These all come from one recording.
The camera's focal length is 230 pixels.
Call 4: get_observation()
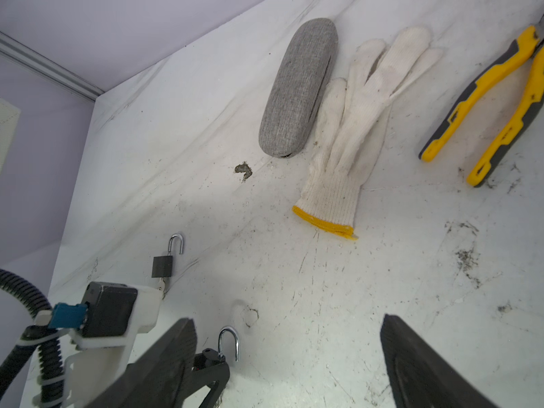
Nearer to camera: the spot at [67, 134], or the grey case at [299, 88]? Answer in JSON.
{"value": "grey case at [299, 88]"}
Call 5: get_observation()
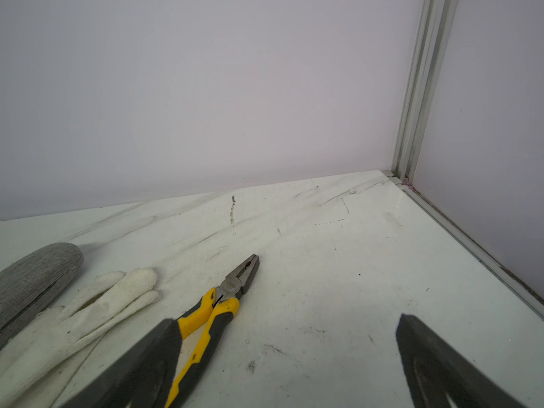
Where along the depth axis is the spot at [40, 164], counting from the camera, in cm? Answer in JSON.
{"value_cm": 38.2}
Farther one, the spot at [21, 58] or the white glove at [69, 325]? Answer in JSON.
{"value": "spot at [21, 58]"}
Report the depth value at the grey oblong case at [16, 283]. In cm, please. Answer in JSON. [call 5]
{"value_cm": 22.9}
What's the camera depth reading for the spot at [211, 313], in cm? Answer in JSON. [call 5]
{"value_cm": 21.4}
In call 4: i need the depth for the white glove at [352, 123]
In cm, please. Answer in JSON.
{"value_cm": 22.0}
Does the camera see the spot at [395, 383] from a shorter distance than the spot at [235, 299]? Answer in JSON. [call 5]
{"value": true}
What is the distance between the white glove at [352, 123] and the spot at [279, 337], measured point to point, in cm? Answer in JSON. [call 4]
{"value_cm": 21.7}
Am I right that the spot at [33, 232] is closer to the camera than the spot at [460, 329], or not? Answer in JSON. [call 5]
{"value": false}
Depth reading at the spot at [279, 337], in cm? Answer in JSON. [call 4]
{"value_cm": 24.1}
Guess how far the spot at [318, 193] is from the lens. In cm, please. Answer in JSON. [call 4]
{"value_cm": 23.8}
